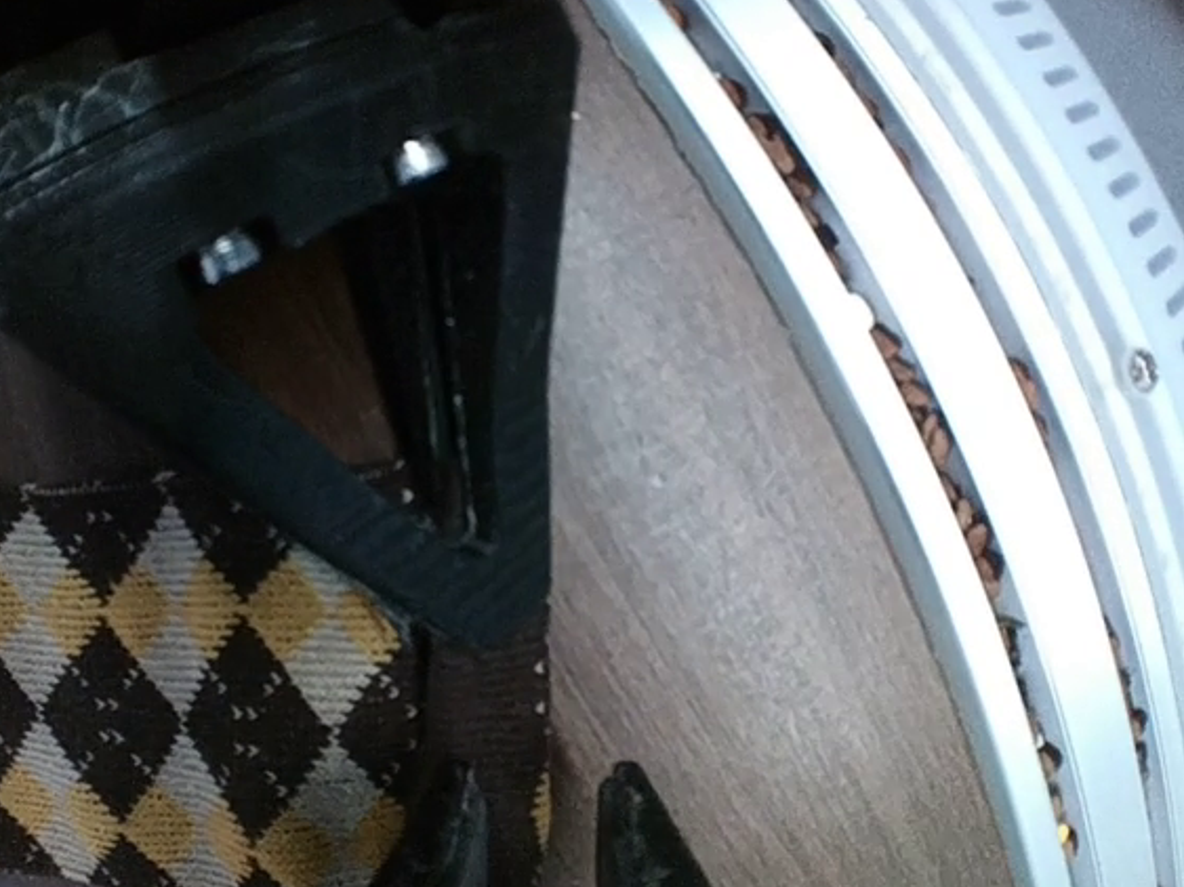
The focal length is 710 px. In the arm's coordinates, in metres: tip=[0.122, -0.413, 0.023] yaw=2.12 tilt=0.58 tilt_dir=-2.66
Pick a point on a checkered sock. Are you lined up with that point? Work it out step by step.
Checkered sock: pixel (74, 682)
Spot straight below the gripper: (537, 766)
Error right in the picture: about -0.081 m
Error up in the picture: about 0.010 m
Picture right, in the arm's axes = (cos(yaw), sin(yaw)) = (cos(2.12), sin(2.12)) = (-0.522, 0.853)
Picture up, in the arm's axes = (-sin(yaw), cos(yaw)) = (-0.853, -0.522)
Move = error right * picture right + error up * picture up = -0.081 * (-0.522, 0.853) + 0.010 * (-0.853, -0.522) = (0.034, -0.074) m
New position = tip + move = (0.122, -0.413) + (0.034, -0.074) = (0.156, -0.487) m
Length of the move = sqrt(0.034^2 + (-0.074)^2) = 0.081 m
Lined up (within 0.02 m)? 0.081 >= 0.02, so no
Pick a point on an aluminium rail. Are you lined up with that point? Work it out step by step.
Aluminium rail: pixel (852, 322)
Spot straight below the gripper: (537, 766)
Error right in the picture: about 0.059 m
Error up in the picture: about 0.077 m
Picture right, in the arm's axes = (cos(yaw), sin(yaw)) = (cos(2.12), sin(2.12)) = (-0.522, 0.853)
Picture up, in the arm's axes = (-sin(yaw), cos(yaw)) = (-0.853, -0.522)
Move = error right * picture right + error up * picture up = 0.059 * (-0.522, 0.853) + 0.077 * (-0.853, -0.522) = (-0.096, 0.010) m
New position = tip + move = (0.122, -0.413) + (-0.096, 0.010) = (0.026, -0.403) m
Length of the move = sqrt((-0.096)^2 + 0.010^2) = 0.097 m
Lined up (within 0.02 m)? 0.097 >= 0.02, so no
